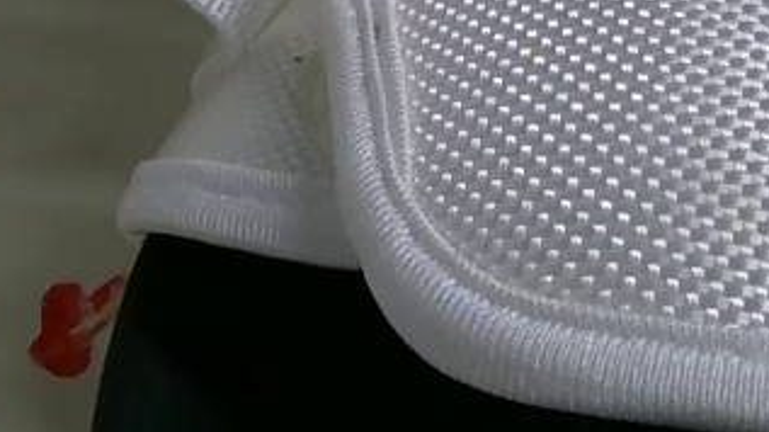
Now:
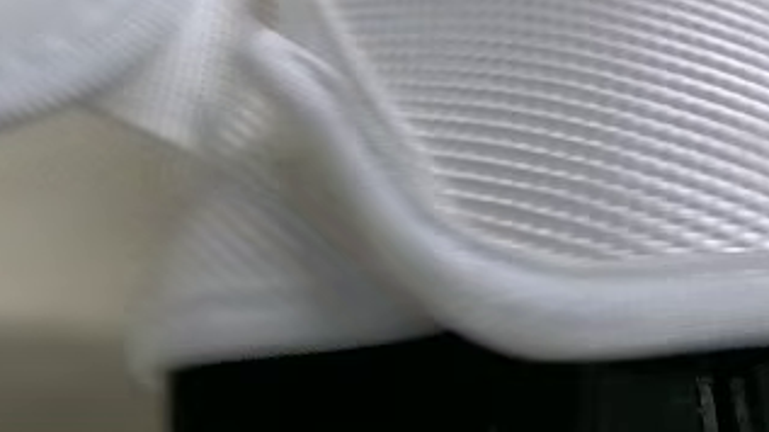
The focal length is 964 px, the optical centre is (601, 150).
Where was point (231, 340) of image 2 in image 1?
moved
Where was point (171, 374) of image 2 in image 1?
on the gripper
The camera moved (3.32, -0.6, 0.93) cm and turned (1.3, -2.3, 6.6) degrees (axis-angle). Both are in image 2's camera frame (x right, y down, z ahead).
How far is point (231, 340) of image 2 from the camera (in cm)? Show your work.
Same point in image 1: it moved, so can't triangulate
Depth by eye ~ 7.9 cm
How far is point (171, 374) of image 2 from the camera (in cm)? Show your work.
Same point in image 1: it moves with the camera, so can't triangulate
Depth by eye ~ 9.3 cm
